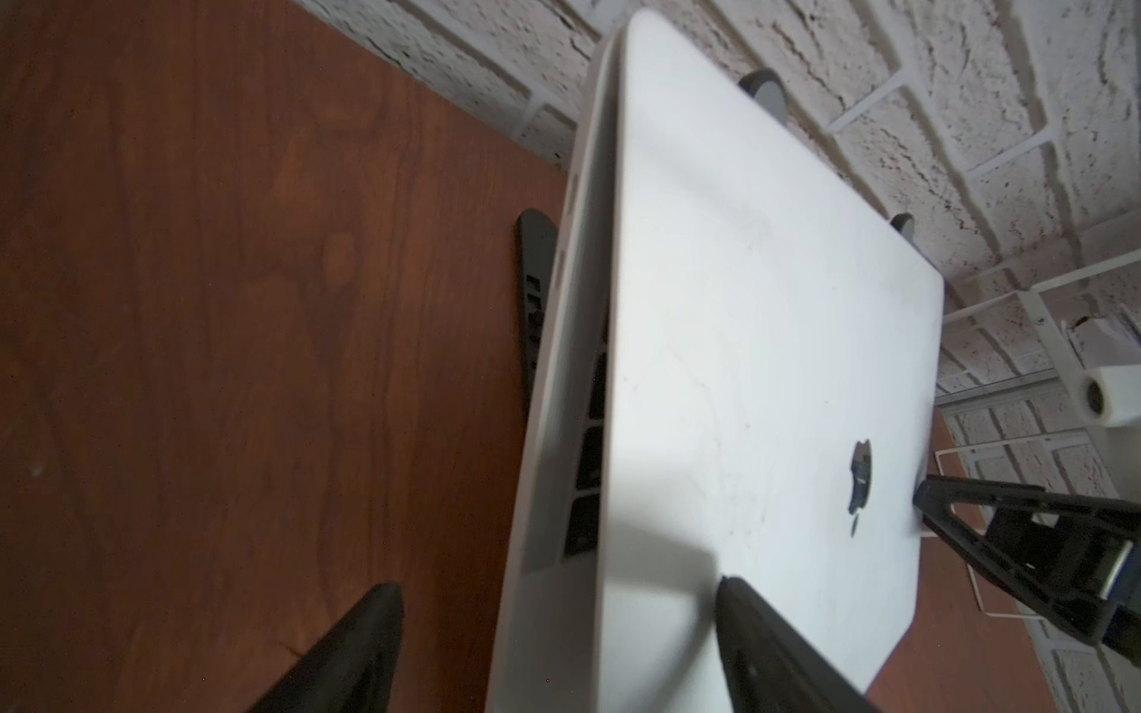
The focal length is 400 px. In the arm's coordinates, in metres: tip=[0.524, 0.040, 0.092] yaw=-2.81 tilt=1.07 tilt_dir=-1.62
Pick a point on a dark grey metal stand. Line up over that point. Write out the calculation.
Dark grey metal stand: pixel (532, 289)
Spot straight below the gripper: (562, 592)
Gap right in the image ≈ 0.027 m, ignoring height (the point only appears left of the landing spot because of the viewpoint)
Gap up in the image ≈ 0.139 m
Image right, in the arm's axes = (cos(yaw), sin(yaw)) = (cos(-2.81), sin(-2.81)) = (-0.946, -0.326)
Image up, in the arm's axes = (-sin(yaw), cos(yaw)) = (0.326, -0.946)
Move = gap right * image right + gap up * image up = 0.027 * (-0.946, -0.326) + 0.139 * (0.326, -0.946) = (0.020, -0.140) m
Goal = tip + move = (0.524, 0.040) + (0.020, -0.140) = (0.544, -0.100) m
Distance to move = sqrt(0.020^2 + (-0.140)^2) = 0.141 m
Lined up before moving (within 0.02 m)? 0.141 >= 0.02, so no
